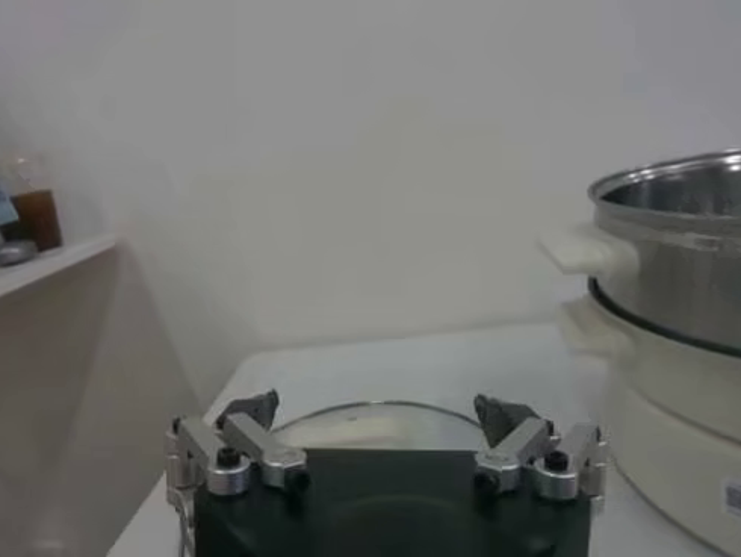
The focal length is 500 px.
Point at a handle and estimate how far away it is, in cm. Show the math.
Pixel: (584, 250)
Edges: (538, 244), (637, 256)
Apparent size = √((637 − 538)² + (256 − 244)²) = 100 px
Physical size ≈ 6.9 cm
Distance from the camera = focal length × physical size / apparent size = 500 × 6.9 / 100 = 34.5 cm
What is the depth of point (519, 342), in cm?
62.9
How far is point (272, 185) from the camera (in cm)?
67.5
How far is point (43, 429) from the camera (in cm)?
85.0
